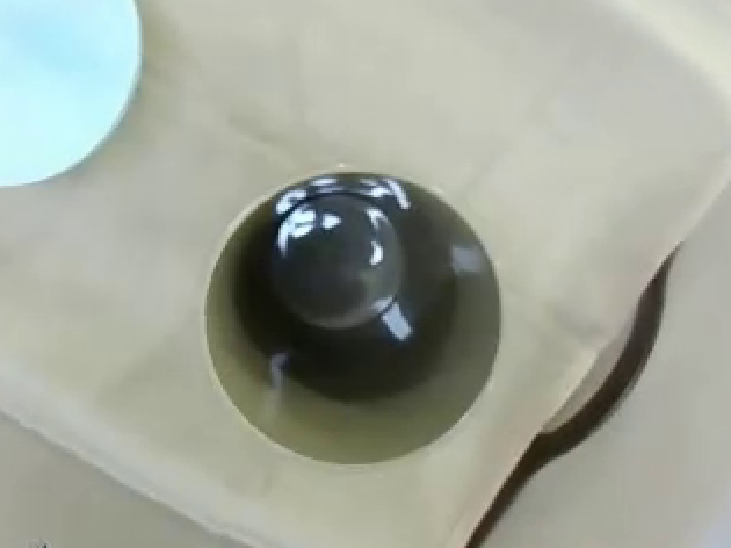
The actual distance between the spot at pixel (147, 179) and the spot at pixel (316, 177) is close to 7.8 cm.
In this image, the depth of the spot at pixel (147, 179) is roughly 36.9 cm.
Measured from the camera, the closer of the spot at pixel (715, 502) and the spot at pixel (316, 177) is the spot at pixel (316, 177).
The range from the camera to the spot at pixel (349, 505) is 39.1 cm.
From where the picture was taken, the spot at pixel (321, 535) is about 39.2 cm away.
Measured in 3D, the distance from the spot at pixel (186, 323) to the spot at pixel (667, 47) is 26.0 cm.
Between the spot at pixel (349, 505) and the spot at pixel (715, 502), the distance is 20.0 cm.
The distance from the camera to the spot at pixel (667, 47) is 37.4 cm.
